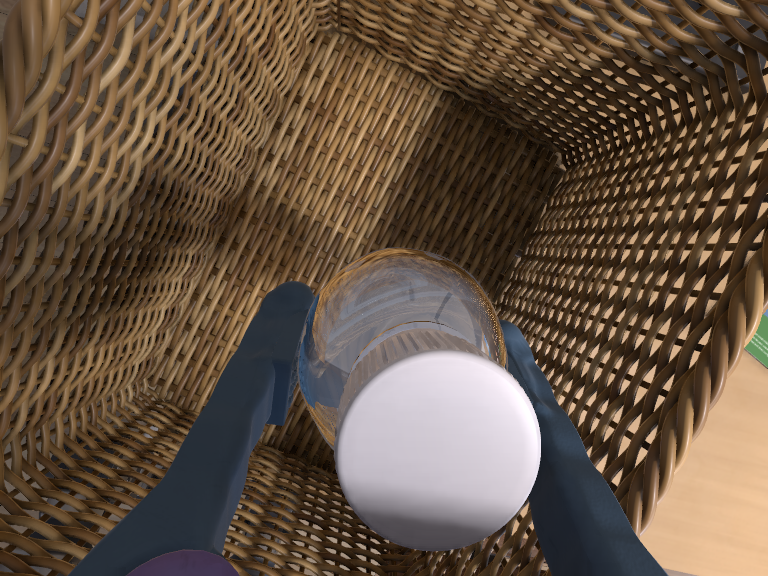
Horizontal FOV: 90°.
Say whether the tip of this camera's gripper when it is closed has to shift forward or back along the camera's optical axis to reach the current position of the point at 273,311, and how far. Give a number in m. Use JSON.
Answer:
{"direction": "back", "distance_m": 0.021}

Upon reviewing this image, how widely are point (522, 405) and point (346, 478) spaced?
27mm

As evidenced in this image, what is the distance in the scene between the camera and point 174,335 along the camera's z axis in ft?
1.033

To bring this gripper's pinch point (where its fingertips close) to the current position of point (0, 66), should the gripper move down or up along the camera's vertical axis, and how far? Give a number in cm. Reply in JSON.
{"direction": "up", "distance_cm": 8.7}

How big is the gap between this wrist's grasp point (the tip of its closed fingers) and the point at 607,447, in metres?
0.120

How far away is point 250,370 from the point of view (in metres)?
0.090

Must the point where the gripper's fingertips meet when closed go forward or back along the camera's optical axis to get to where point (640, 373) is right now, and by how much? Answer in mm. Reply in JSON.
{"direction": "forward", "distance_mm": 38}

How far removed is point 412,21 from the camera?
26.1 centimetres

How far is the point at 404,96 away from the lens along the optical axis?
0.316 metres

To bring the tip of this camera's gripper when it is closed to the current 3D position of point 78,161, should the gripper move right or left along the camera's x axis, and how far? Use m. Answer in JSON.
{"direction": "left", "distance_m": 0.128}

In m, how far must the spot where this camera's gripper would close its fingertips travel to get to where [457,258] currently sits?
0.209

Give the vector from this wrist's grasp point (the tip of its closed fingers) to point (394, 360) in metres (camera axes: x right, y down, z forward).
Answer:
(-0.002, -0.008, -0.080)

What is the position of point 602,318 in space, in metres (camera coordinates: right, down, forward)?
(0.121, 0.017, 0.212)

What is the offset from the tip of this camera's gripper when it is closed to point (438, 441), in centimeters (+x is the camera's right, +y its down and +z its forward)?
(0.4, 0.4, -8.0)

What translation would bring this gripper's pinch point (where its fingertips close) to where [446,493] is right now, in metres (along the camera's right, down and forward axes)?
(0.006, 0.012, -0.079)

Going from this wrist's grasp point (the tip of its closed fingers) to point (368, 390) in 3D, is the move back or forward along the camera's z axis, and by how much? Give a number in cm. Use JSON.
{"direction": "back", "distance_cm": 8.1}

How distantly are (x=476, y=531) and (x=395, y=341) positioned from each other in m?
0.030

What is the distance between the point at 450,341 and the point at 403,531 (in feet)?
0.094

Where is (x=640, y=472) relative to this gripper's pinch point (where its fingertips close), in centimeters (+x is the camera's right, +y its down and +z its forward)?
(9.9, 5.5, 1.8)

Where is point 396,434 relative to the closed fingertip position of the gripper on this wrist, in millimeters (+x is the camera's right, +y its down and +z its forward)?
(-2, 3, -80)
